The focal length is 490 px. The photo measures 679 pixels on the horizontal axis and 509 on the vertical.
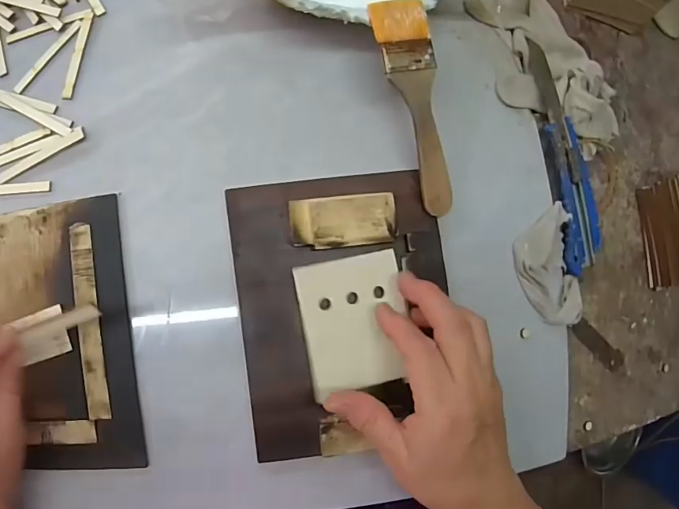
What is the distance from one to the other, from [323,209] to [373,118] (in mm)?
85

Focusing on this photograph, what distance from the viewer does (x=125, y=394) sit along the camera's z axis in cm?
30.0

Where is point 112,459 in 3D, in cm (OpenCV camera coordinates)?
(-15.2, 14.5, 29.0)

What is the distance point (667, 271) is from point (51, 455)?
0.538 m

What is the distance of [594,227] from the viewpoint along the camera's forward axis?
37.5cm

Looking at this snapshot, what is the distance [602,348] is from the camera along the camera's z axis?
38.6 centimetres

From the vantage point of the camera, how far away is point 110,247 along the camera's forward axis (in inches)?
12.12

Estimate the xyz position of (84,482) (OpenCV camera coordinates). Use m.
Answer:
(-0.175, 0.167, 0.285)

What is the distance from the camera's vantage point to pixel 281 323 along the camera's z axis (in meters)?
0.317

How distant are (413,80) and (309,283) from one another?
0.508 feet

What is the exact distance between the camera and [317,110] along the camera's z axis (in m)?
0.346

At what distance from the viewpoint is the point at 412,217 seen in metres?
0.339

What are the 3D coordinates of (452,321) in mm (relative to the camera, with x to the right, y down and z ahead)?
(69, 39, 287)

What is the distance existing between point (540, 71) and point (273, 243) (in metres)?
0.286

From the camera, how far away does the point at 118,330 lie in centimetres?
30.2

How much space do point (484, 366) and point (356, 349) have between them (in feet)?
0.280

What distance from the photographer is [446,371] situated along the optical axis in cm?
27.0

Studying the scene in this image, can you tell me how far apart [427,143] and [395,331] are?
129 mm
